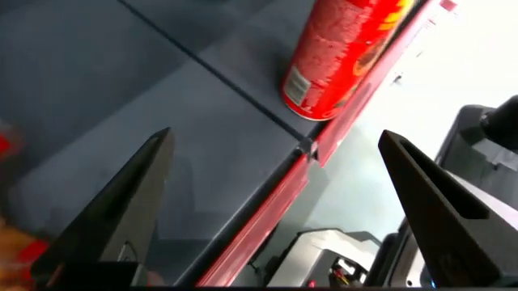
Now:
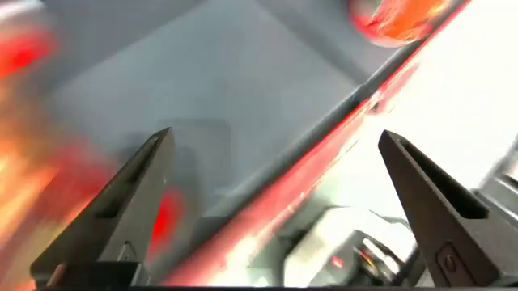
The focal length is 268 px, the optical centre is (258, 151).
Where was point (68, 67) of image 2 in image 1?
[29, 157]
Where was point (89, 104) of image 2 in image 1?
[52, 191]
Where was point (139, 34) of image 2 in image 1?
[97, 117]
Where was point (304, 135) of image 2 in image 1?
[255, 194]
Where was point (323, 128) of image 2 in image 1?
[270, 184]
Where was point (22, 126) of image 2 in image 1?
out of view
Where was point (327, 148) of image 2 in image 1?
[277, 200]
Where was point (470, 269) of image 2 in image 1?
on the gripper
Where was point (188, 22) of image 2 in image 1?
[142, 100]
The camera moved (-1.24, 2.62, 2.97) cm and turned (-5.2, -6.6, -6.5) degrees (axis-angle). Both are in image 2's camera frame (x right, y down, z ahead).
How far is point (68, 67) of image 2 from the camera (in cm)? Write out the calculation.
Match in image 1: (29, 157)
Lens distortion: small
Corrected for the turn = (29, 157) rotated by (5.2, 6.6, 6.5) degrees = (79, 111)
Parallax in y = 111 - 67 = 44 px
Pixels from centre = 111 - 151 = -40 px
Depth = (focal length · move down - pixels from centre · move ahead) / parallax = (268 · 2.62 - (-40) · 2.97) / 44 = (702.16 - (-118.8)) / 44 = 820.96 / 44 = 18.7 cm
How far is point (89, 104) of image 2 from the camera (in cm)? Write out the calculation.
Match in image 1: (52, 191)
Lens distortion: small
Corrected for the turn = (52, 191) rotated by (5.2, 6.6, 6.5) degrees = (97, 144)
Parallax in y = 144 - 104 = 40 px
Pixels from centre = 144 - 151 = -7 px
Depth = (focal length · move down - pixels from centre · move ahead) / parallax = (268 · 2.62 - (-7) · 2.97) / 40 = (702.16 - (-20.79)) / 40 = 722.95 / 40 = 18.1 cm
